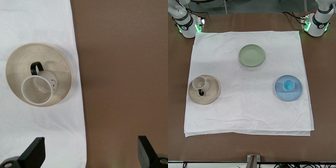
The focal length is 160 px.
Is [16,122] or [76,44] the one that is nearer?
[76,44]

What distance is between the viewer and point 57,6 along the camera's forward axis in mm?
499

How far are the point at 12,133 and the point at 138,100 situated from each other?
50.8 centimetres

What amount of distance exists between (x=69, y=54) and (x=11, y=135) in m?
0.406

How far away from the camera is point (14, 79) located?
1.905ft

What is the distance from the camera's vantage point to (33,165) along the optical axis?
13.0 cm

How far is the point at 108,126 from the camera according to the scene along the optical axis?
24.47 inches

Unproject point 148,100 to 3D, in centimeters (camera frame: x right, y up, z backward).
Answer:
(24.1, -6.2, -57.1)

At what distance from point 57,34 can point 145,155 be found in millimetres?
480

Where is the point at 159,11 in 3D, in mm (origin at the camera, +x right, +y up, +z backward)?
(240, 230, -474)

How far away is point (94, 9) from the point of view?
0.495 m

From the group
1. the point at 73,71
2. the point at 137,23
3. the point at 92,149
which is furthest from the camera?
the point at 92,149

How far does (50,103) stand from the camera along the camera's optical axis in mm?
590

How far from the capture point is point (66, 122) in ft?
2.044

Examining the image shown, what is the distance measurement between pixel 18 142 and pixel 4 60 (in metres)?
0.331

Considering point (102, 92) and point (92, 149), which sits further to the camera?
point (92, 149)

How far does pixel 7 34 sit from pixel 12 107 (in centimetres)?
26.5

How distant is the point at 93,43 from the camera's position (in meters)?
0.529

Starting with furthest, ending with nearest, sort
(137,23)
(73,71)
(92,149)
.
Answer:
(92,149)
(73,71)
(137,23)

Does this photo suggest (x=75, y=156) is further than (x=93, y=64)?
Yes

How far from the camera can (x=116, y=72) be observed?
1.806 ft

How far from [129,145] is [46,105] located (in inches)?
14.60

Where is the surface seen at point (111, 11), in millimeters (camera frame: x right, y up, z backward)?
(88, 230, -492)
